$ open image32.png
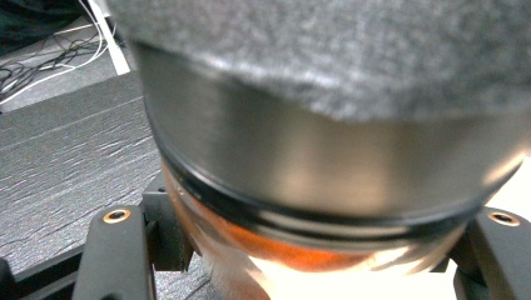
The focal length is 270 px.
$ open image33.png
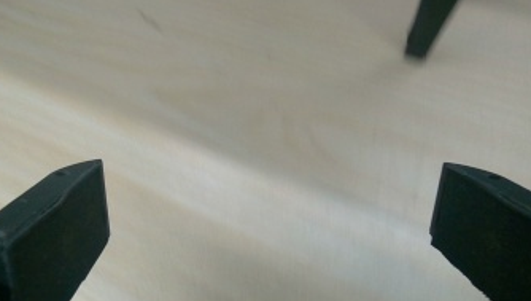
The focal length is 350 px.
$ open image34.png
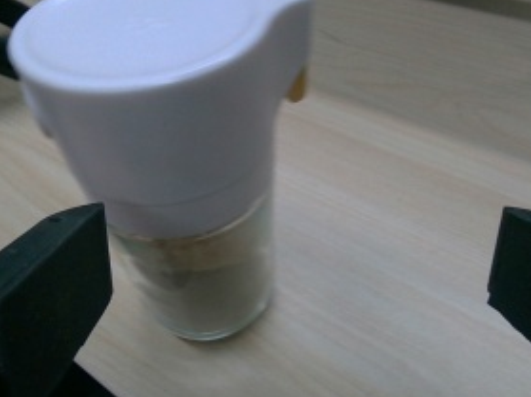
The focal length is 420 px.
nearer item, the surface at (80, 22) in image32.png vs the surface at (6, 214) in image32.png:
The surface at (6, 214) in image32.png.
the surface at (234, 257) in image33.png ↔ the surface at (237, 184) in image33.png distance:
5 cm.
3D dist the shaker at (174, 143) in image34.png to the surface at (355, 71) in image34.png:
26 cm.
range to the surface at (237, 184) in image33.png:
25 cm.
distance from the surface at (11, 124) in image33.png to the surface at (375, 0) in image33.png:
37 cm.
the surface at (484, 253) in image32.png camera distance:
6 cm.
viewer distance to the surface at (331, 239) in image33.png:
23 cm.
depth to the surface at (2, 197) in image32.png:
17 cm.
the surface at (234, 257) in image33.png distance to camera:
22 cm.
